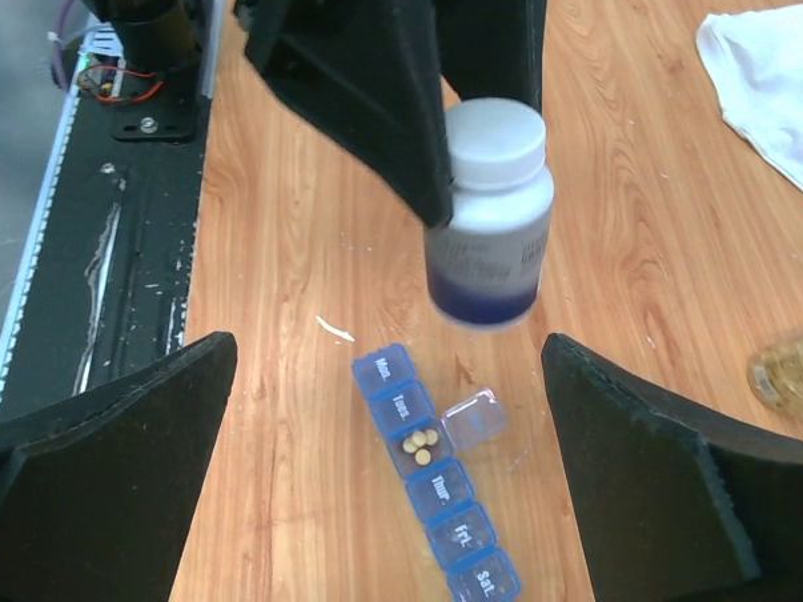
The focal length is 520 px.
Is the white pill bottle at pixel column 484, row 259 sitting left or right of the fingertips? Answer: Right
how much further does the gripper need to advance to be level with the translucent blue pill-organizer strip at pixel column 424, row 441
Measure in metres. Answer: Roughly 0.059m
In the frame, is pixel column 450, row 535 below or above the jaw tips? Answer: Below
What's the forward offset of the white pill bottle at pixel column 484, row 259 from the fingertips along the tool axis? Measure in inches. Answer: Roughly 1.8in
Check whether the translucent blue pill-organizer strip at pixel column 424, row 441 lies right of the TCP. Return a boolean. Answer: True
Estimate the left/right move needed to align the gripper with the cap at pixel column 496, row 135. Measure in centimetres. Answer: Right: 3.5cm
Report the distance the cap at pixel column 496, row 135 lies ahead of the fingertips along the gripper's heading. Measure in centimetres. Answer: Roughly 6.6cm
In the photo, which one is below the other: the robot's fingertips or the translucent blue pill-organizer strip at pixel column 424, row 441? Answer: The translucent blue pill-organizer strip at pixel column 424, row 441
